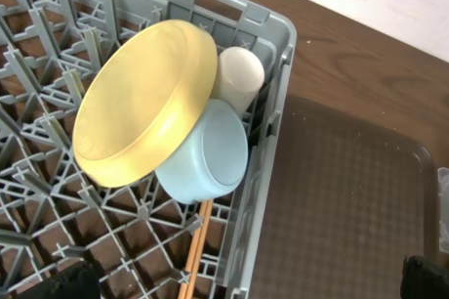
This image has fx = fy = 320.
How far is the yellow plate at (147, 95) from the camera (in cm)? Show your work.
Real size ≈ 16.4 cm
Edges: (89, 175), (199, 28)
Size in the image = √((199 - 89)² + (175 - 28)²) = 184 px
Distance from the camera = focal length × real size / size in the image = 320 × 16.4 / 184 = 28.5 cm
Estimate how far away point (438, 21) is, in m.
0.541
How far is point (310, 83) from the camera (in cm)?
50.5
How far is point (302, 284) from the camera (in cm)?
40.5
